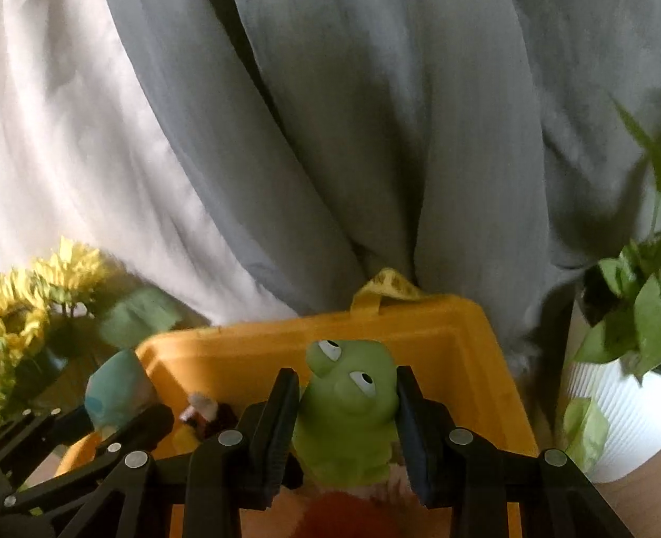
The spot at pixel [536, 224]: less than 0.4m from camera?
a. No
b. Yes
b
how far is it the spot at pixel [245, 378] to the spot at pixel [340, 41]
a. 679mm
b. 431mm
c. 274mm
c
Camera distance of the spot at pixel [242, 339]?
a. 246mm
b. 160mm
a
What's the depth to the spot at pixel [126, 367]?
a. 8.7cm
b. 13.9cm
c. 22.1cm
b
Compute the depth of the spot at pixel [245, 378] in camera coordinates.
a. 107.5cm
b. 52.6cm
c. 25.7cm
c
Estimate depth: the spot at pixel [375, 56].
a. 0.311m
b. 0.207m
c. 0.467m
b
